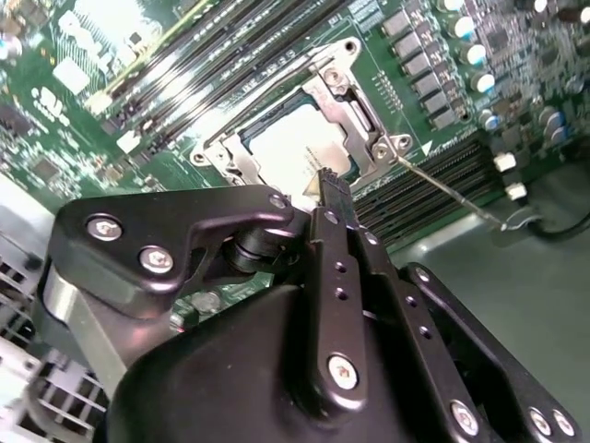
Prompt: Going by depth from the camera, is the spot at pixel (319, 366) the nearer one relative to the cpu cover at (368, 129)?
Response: Yes

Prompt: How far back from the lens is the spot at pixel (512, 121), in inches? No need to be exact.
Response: Roughly 7 in

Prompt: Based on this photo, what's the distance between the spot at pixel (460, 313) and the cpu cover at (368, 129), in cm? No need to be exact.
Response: Roughly 11 cm

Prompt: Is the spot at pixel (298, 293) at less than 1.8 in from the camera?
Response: No

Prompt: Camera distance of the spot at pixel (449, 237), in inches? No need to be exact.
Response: Roughly 9 in

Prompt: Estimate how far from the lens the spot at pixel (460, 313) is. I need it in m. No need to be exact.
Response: Roughly 0.11 m

